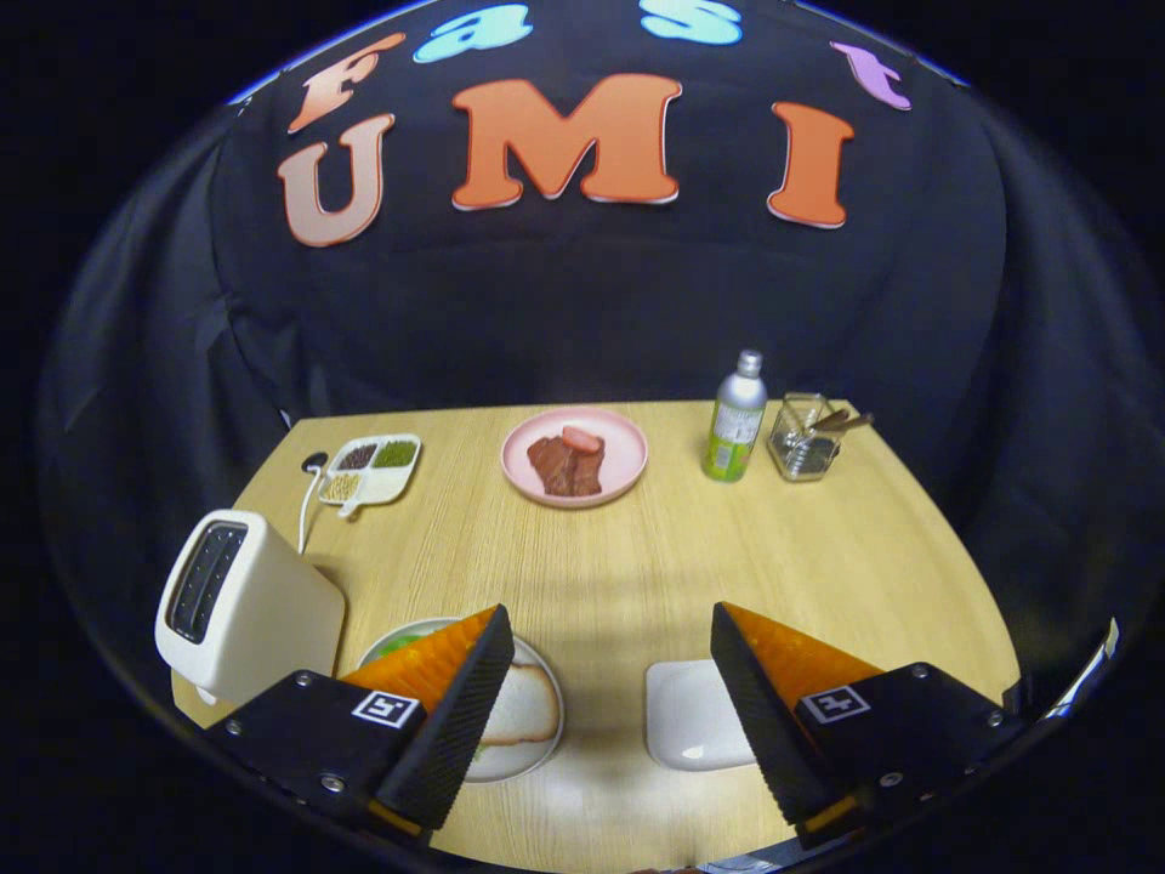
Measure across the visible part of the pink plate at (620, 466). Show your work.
Real span ≈ 20.4 cm
Opposite edges: (500, 457), (647, 457)
Span in pixels = 647 - 500 = 147 px
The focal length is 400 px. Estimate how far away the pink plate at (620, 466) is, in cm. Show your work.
Distance from the camera = focal length * real span / span in pixels = 400 * 20.4 / 147 = 55.5 cm
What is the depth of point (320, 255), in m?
0.553
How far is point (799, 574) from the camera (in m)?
0.394
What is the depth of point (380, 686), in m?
0.076
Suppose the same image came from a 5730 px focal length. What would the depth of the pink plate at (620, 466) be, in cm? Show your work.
Distance from the camera = focal length * real span / span in pixels = 5730 * 20.4 / 147 = 795.2 cm
